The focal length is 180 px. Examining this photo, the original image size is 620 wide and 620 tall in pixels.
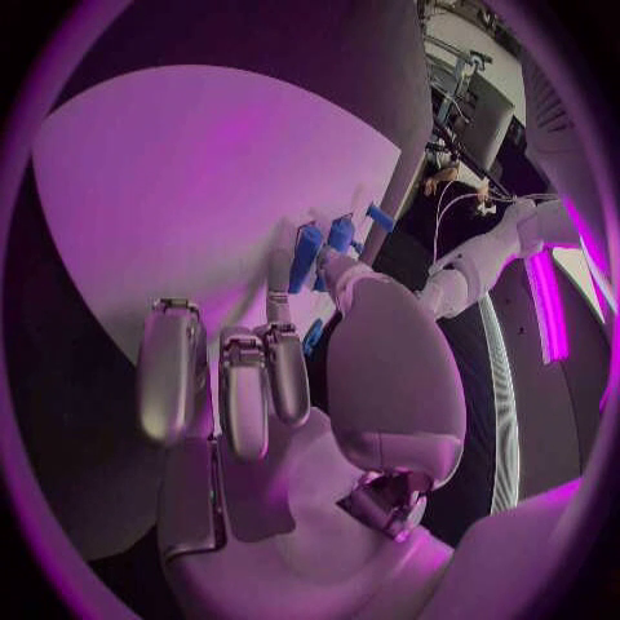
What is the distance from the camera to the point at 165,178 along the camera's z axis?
4.4cm

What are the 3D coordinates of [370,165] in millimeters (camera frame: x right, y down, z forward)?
(77, -136, 171)

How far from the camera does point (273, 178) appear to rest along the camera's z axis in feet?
0.28

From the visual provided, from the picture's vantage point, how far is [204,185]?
0.06m

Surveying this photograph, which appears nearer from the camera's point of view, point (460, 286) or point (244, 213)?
point (244, 213)

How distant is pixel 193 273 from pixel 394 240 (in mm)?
2471

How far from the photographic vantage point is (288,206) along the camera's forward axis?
10.9 centimetres

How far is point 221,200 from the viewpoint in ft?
0.23

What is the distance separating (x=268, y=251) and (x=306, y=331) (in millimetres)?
233

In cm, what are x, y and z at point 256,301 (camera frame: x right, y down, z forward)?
(-4.0, -0.5, 13.8)

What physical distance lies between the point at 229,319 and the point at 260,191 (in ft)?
0.25

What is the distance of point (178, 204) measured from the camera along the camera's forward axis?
0.05 m

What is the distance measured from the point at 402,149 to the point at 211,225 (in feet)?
1.16

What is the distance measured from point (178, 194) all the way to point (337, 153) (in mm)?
118

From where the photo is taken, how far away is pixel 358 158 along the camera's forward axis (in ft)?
0.47

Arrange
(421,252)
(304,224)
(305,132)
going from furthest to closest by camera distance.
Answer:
1. (421,252)
2. (304,224)
3. (305,132)

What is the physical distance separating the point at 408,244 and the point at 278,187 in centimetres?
252.3

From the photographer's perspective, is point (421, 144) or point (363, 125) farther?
point (421, 144)

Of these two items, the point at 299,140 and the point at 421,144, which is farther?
the point at 421,144

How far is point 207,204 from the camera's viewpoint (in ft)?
0.21

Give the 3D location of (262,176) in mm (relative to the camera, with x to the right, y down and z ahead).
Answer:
(-23, -56, 80)

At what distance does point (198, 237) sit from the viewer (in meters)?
0.07

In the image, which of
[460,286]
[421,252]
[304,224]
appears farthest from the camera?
[421,252]
